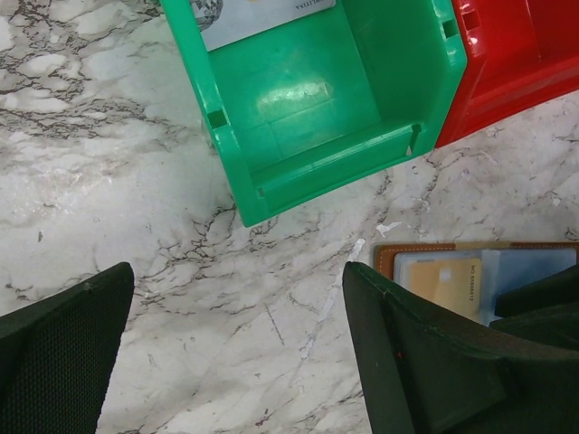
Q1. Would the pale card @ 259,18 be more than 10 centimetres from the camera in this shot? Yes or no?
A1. yes

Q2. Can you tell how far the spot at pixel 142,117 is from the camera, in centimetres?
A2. 22.9

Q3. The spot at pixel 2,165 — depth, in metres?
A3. 0.214

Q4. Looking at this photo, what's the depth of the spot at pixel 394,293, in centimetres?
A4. 10.9

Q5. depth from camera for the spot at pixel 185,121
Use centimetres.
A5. 23.5

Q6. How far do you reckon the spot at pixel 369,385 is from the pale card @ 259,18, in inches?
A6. 8.1

